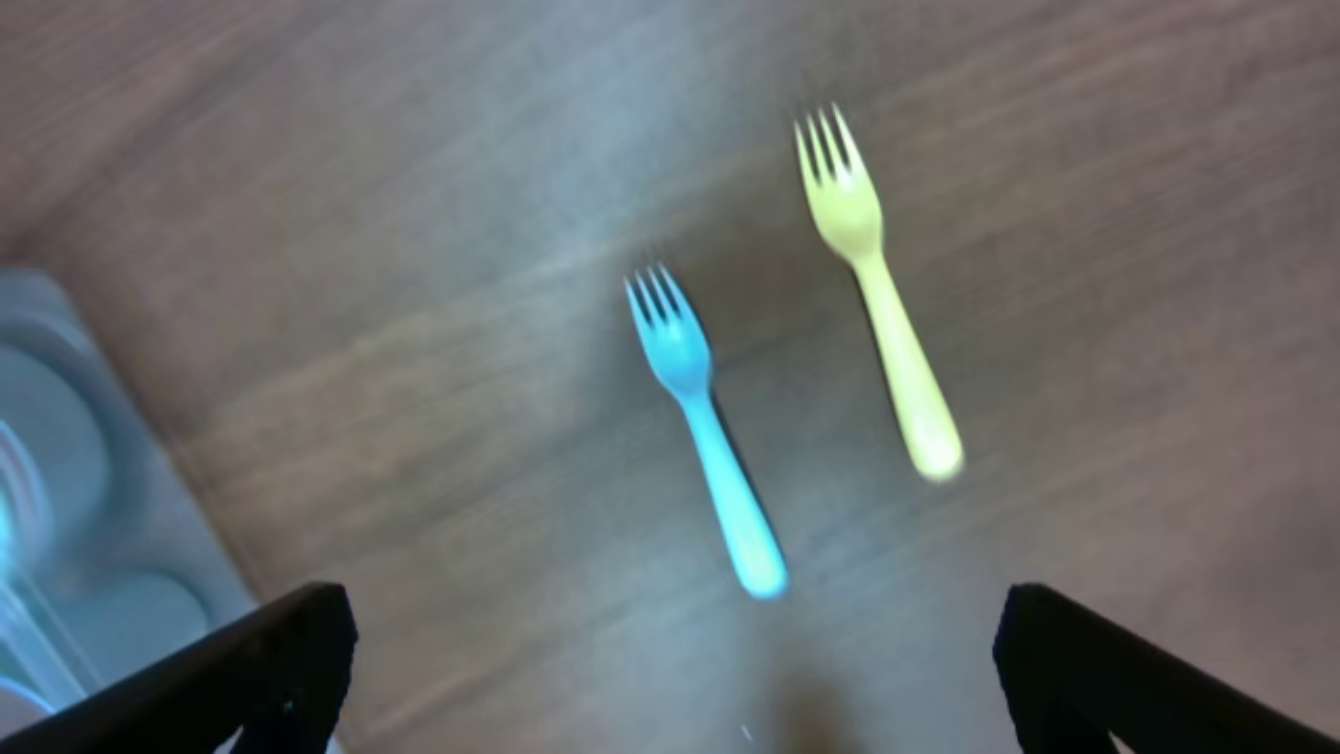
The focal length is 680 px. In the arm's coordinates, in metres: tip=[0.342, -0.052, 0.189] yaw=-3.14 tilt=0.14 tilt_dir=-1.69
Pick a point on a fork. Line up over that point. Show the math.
Fork: pixel (673, 336)
Spot straight below the gripper: (659, 325)
Gap right in the picture ≈ 0.005 m
Gap up in the picture ≈ -0.005 m
Picture right, in the arm's axes = (cos(yaw), sin(yaw)) = (cos(-3.14), sin(-3.14)) = (-1.000, -0.002)
Picture up, in the arm's axes = (-sin(yaw), cos(yaw)) = (0.002, -1.000)
Move = gap right × picture right + gap up × picture up = 0.005 × (-1.000, -0.002) + (-0.005) × (0.002, -1.000) = (-0.005, 0.005) m
Target = tip + move = (0.342, -0.052) + (-0.005, 0.005) = (0.337, -0.047) m
Distance to move = √((-0.005)² + 0.005²) = 0.007 m
Lined up before the move (within 0.02 m)? 0.007 < 0.02, so yes
